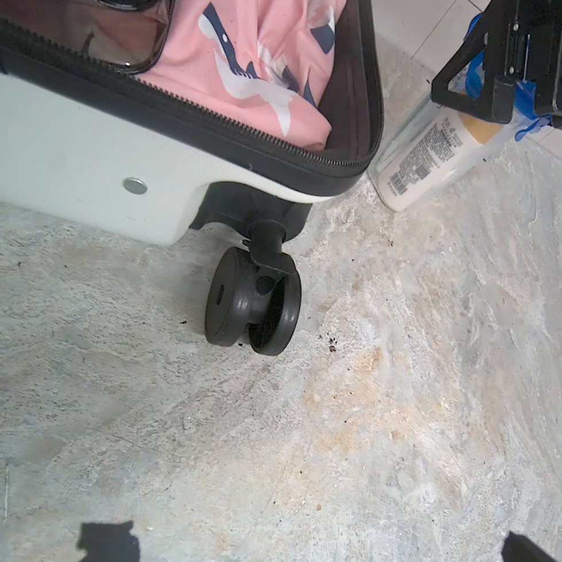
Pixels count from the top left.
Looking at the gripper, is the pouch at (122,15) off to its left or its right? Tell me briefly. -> Hmm, left.
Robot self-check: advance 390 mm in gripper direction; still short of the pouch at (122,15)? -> nope
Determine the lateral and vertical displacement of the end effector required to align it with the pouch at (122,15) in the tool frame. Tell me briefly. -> Shift 102 mm left and 133 mm up.
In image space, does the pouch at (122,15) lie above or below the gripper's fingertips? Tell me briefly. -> The pouch at (122,15) appears above the gripper's fingertips in the shot.
